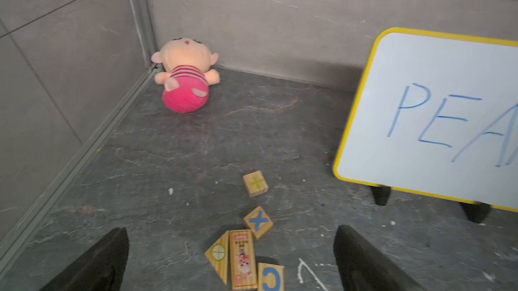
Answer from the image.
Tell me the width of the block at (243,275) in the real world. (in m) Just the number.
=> 0.030
